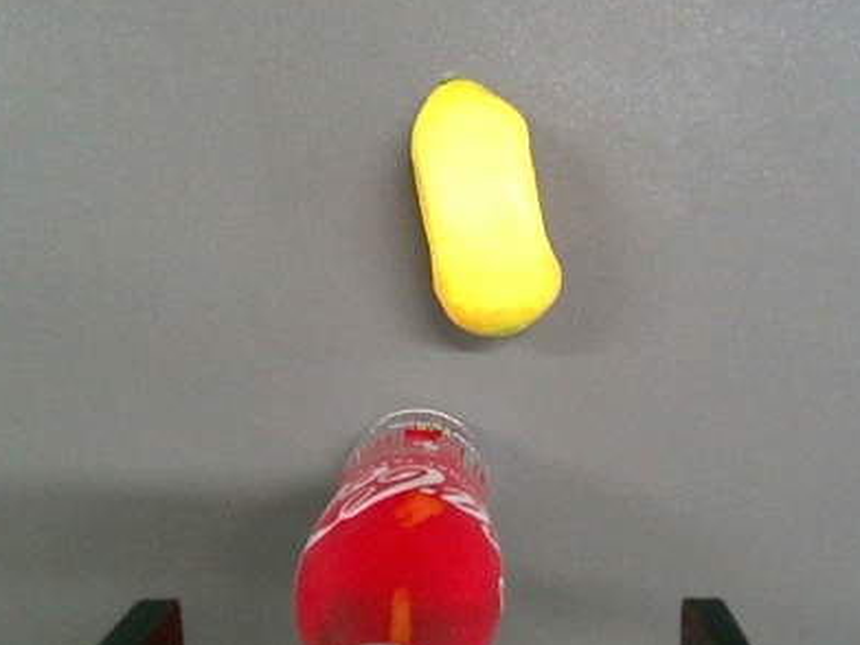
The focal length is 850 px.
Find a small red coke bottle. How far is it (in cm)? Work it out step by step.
Location: (400, 586)
Edge pixels: (299, 627), (492, 634)
Apparent span = sqrt((492 - 299)^2 + (634 - 627)^2) = 193 px
Physical span: about 4.3 cm
Distance = focal length * physical span / apparent span = 850 * 4.3 / 193 = 18.9 cm
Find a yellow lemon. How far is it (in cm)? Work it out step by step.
Location: (496, 275)
Edge pixels: (450, 80), (511, 334)
Apparent span = sqrt((511 - 450)^2 + (334 - 80)^2) = 261 px
Physical span: about 8.4 cm
Distance = focal length * physical span / apparent span = 850 * 8.4 / 261 = 27.4 cm
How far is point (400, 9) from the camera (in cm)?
29.8
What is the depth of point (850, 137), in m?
0.310
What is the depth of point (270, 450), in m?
0.311
